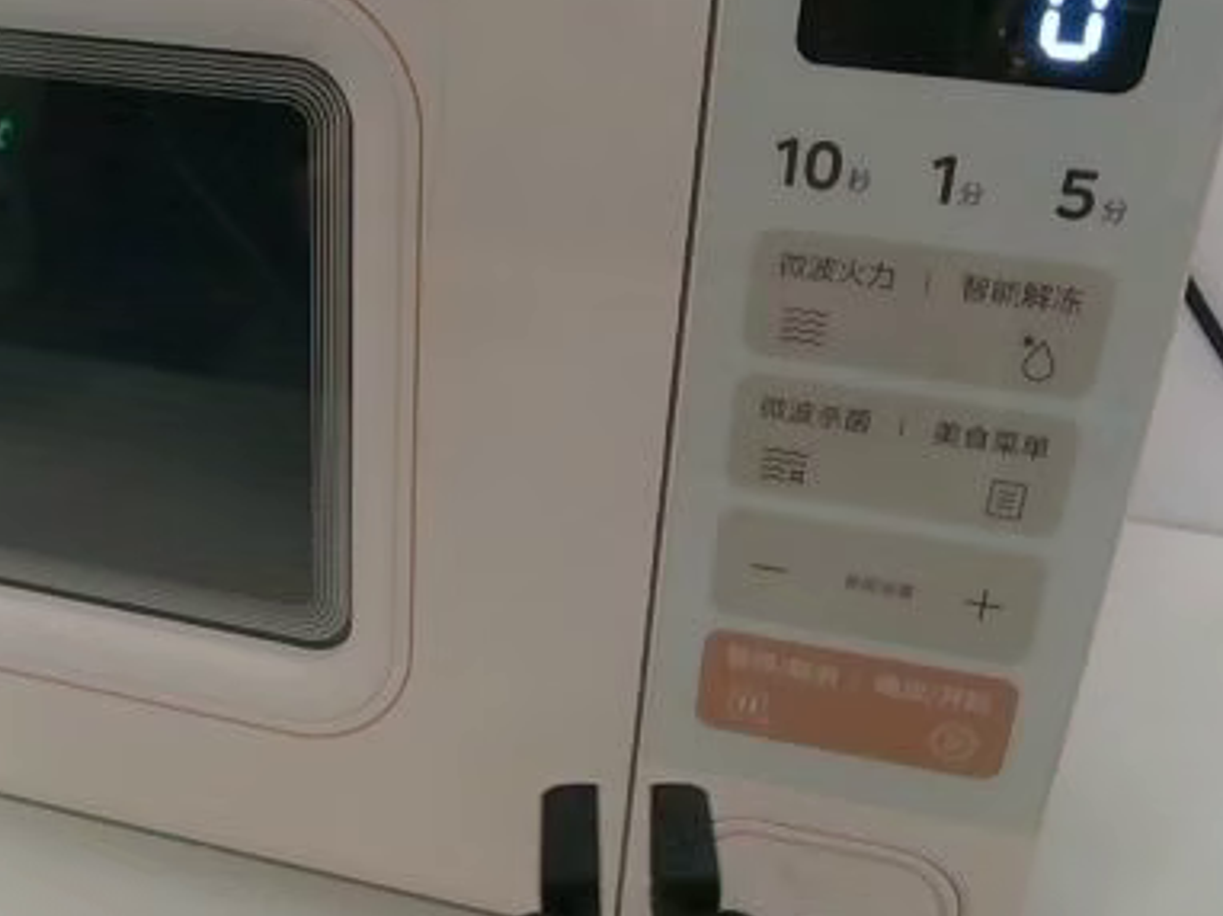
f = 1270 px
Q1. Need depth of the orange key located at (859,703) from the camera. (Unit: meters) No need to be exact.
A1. Roughly 0.24 meters from the viewpoint.

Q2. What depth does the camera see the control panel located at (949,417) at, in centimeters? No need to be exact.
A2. Estimated at 22 centimeters.

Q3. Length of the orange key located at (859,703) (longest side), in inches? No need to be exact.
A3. That's around 2 inches.

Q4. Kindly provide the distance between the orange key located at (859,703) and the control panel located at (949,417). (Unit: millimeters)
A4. It's about 61 millimeters.

